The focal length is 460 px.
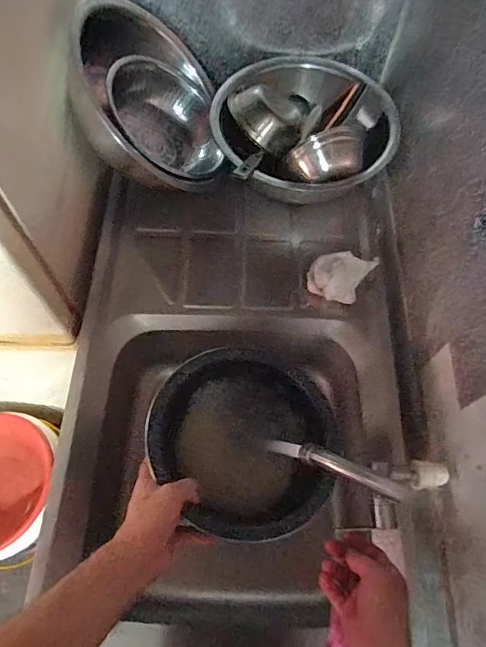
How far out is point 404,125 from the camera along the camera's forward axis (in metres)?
0.825

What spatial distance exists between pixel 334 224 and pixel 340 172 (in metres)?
0.109

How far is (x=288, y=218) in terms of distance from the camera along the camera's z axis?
2.859 ft

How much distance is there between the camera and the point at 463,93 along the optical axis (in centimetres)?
60.0

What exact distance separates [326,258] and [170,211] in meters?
0.306

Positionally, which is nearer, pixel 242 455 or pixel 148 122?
pixel 242 455

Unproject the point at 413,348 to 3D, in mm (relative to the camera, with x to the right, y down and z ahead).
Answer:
(279, 41, 750)

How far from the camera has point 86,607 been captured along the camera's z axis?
0.394m

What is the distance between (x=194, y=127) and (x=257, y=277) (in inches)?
13.51

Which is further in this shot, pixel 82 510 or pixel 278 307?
pixel 278 307

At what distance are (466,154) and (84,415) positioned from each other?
651 millimetres

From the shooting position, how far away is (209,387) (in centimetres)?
64.7

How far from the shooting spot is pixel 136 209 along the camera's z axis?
0.860 metres

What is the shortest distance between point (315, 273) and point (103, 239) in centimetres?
38.6

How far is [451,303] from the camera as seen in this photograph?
60.7 centimetres

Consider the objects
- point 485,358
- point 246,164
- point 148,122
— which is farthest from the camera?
point 148,122

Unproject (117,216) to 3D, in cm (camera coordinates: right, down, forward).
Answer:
(-23.3, -19.8, 84.9)

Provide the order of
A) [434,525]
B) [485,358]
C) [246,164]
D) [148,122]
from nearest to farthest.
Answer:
1. [485,358]
2. [434,525]
3. [246,164]
4. [148,122]

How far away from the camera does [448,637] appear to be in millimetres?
578

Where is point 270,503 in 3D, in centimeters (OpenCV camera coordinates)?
(3.7, 24.4, 62.0)

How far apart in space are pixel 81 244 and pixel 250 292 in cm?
31.8

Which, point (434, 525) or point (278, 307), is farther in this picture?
point (278, 307)

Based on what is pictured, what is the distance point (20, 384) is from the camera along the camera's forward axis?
1333 mm
